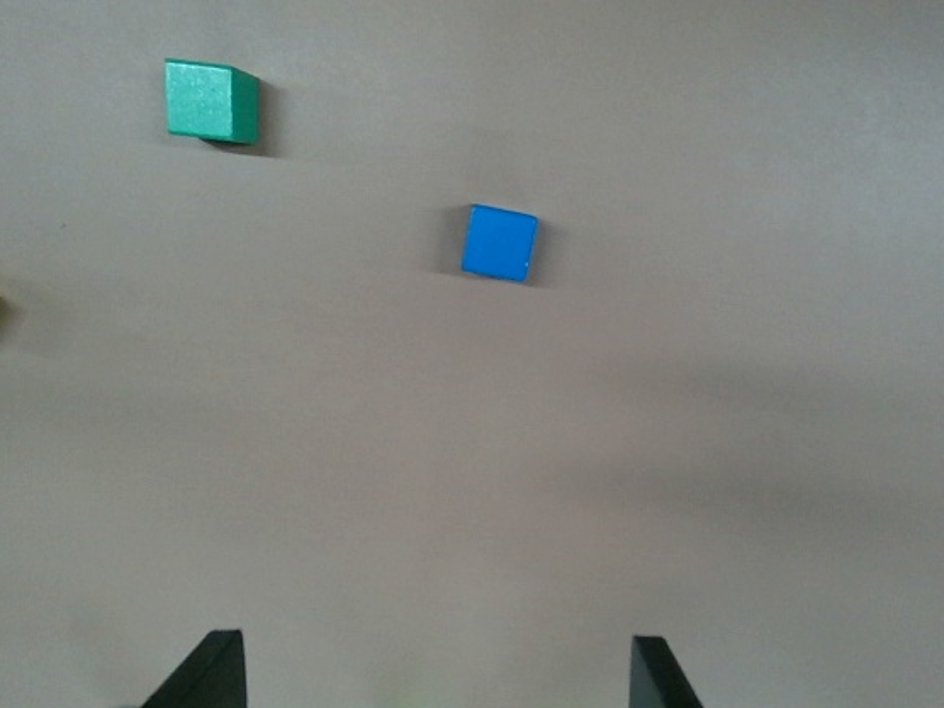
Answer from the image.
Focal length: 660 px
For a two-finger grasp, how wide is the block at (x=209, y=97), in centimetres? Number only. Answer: 6.4
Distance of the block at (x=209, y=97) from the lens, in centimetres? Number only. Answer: 46.4
